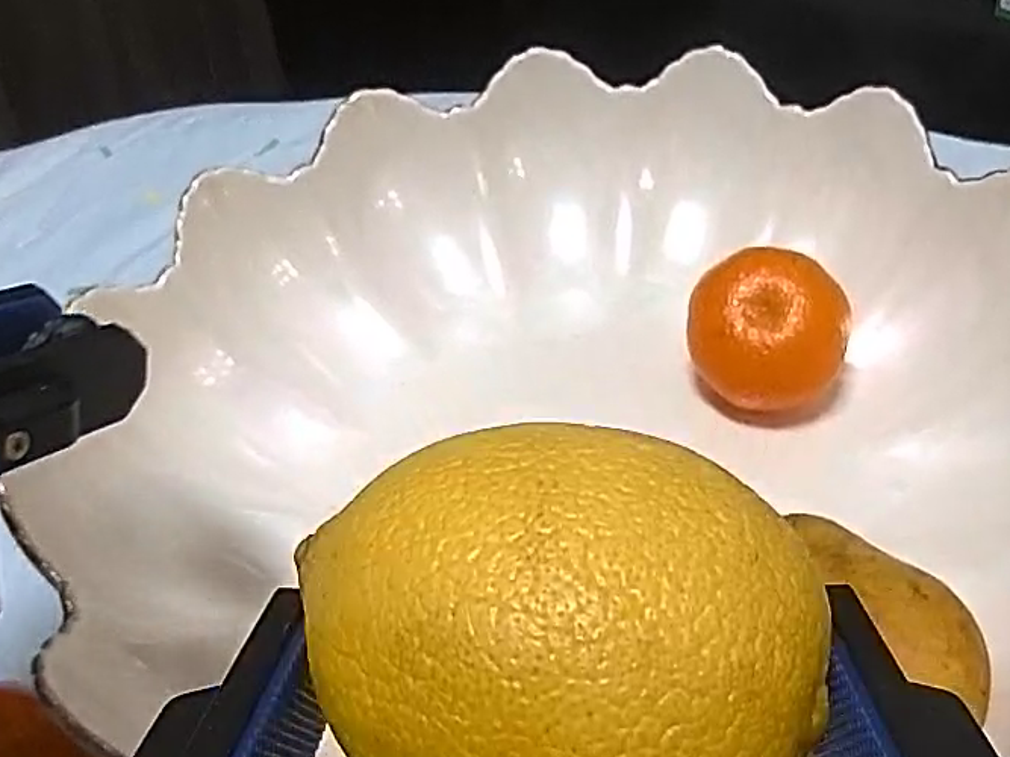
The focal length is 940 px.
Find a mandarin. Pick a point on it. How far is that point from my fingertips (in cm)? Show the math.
Where the fingertips would meet: at (569, 615), depth: about 12.9 cm
Mandarin: at (766, 329), depth: about 25.3 cm
Forward = object depth - fingertip depth = 25.3 - 12.9 = 12.4 cm
Right of the fingertips: about 5.5 cm
Down from the fingertips: about -4.4 cm
Distance = sqrt(forward^2 + right^2 + down^2) = sqrt(12.4^2 + 5.5^2 + (-4.4)^2) = 14.3 cm
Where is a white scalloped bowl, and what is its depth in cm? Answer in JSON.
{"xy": [395, 283], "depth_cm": 30.7}
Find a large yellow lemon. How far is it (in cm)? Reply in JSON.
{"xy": [562, 654], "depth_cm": 8.1}
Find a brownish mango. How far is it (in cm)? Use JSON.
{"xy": [925, 632], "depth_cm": 16.5}
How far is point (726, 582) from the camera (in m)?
0.085
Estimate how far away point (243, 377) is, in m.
0.276
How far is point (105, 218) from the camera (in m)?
0.391
